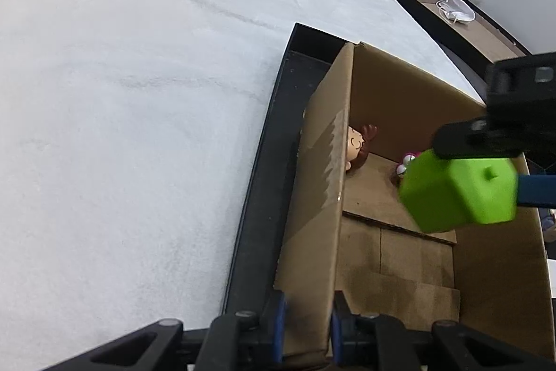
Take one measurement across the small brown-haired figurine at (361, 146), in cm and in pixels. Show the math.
Actual size ~ 3.2 cm
Opposite edges: (359, 167), (363, 126)
Size in the image = sqrt((363 - 359)**2 + (167 - 126)**2) = 41 px
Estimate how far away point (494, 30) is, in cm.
73.0
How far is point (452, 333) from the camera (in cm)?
8.5
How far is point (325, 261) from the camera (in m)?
0.139
